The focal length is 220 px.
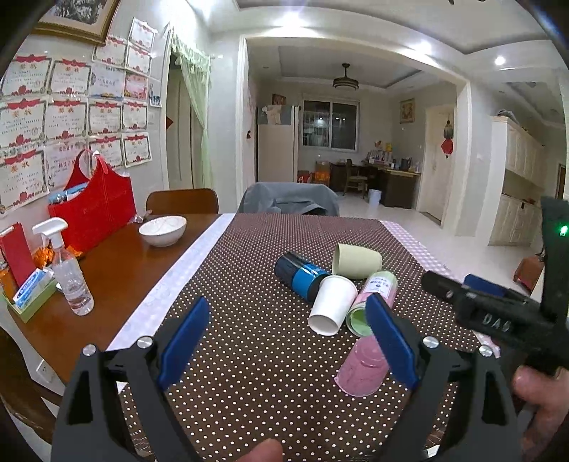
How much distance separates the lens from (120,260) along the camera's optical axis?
514 millimetres

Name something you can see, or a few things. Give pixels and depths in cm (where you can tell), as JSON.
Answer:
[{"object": "bare wooden table", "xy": [117, 270], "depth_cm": 46.7}, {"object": "white bowl", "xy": [163, 230]}, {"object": "spray bottle", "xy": [69, 274]}, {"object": "red bag", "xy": [94, 209]}]

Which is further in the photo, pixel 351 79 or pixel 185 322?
pixel 351 79

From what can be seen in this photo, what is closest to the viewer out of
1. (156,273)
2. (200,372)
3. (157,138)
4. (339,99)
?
(200,372)

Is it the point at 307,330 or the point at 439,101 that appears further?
the point at 439,101

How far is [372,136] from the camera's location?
4569 mm

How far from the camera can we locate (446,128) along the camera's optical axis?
2.680 meters

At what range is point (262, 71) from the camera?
3241 mm

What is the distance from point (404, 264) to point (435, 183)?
3821 millimetres

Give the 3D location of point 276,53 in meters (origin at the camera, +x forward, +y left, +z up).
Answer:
(2.499, 0.143, 2.887)

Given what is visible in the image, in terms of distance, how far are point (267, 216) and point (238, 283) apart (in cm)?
44.4

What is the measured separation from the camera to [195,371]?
0.827 feet

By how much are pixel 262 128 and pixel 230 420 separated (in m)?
4.029

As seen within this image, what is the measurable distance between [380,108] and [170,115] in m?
4.627

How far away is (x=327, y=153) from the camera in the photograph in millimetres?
4849

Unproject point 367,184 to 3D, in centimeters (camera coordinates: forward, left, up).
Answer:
(444.6, -177.0, 117.8)

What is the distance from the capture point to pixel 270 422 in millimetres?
191

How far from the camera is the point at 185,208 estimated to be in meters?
1.019
